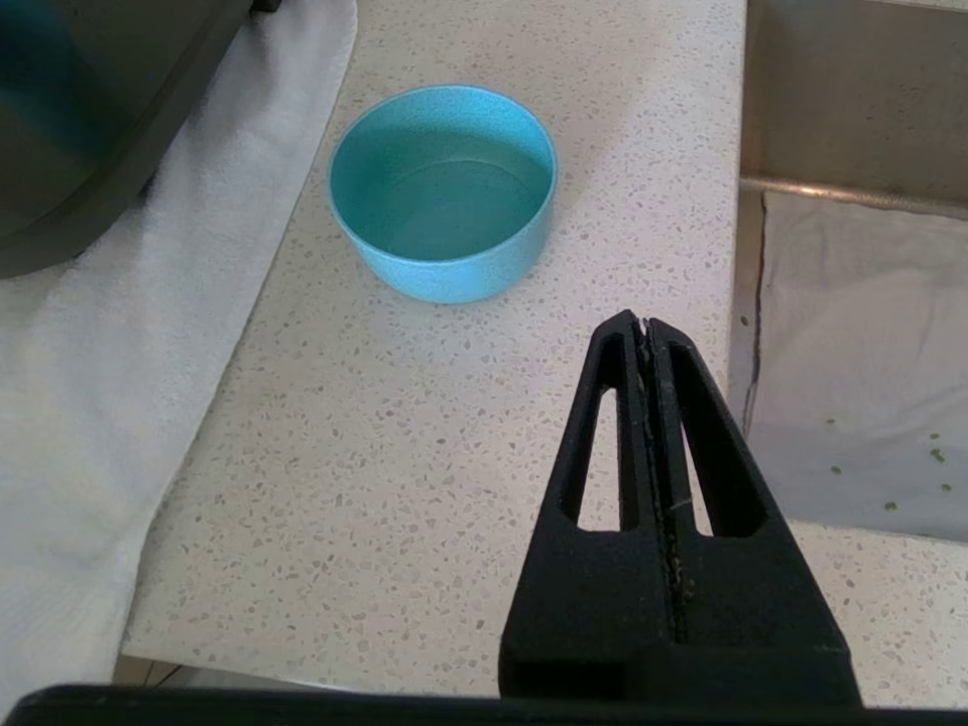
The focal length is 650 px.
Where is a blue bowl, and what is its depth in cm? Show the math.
Pixel: (442, 193)
Edge pixels: (423, 300), (456, 86)
Apparent size = sqrt((456 - 423)^2 + (300 - 86)^2) = 217 px
Actual size: about 10.6 cm
Depth = focal length * actual size / apparent size = 650 * 10.6 / 217 = 31.8 cm
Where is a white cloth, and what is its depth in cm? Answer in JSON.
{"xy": [64, 403], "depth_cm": 31.2}
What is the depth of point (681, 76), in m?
0.415
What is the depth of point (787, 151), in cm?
58.3
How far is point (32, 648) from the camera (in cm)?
27.0
